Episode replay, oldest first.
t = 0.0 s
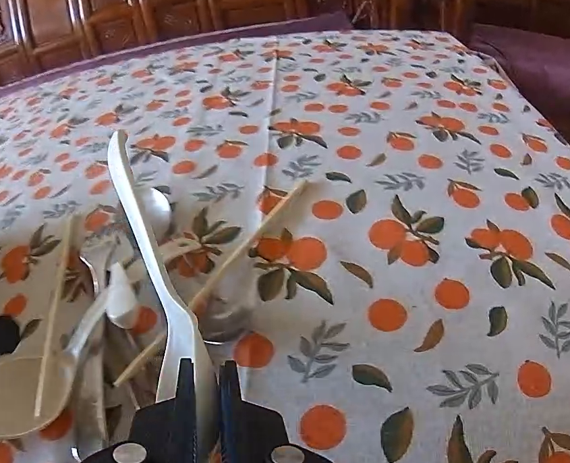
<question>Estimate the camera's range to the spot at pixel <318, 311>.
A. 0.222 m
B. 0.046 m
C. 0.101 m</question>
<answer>A</answer>
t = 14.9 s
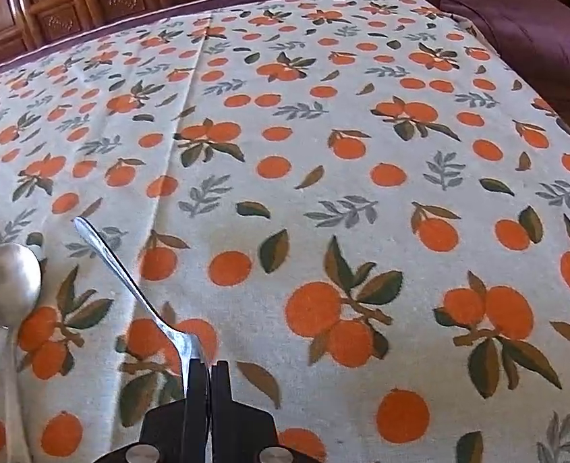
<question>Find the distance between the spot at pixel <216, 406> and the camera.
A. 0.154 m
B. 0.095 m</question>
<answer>B</answer>
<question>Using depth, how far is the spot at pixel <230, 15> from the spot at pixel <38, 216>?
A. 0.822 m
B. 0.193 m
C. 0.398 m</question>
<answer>C</answer>
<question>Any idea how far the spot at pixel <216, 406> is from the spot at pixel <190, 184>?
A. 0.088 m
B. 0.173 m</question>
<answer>B</answer>
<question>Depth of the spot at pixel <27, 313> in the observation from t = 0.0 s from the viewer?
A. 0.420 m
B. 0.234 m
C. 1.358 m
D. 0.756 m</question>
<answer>B</answer>
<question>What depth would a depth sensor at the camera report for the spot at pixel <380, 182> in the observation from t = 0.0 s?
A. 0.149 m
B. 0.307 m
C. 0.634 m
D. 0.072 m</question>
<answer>B</answer>
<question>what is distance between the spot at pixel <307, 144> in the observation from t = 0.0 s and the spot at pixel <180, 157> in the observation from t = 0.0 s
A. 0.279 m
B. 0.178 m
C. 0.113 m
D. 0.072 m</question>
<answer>C</answer>
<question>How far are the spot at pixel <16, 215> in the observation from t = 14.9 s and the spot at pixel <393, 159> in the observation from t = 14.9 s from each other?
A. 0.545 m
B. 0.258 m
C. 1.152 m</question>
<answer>B</answer>
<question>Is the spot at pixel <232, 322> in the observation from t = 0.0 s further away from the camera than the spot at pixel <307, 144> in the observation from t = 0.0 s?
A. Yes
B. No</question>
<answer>B</answer>
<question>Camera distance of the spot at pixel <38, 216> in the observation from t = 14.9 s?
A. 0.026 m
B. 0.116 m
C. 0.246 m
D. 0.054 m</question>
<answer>C</answer>
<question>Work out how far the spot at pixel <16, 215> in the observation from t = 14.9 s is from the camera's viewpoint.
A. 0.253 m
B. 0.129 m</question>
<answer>A</answer>
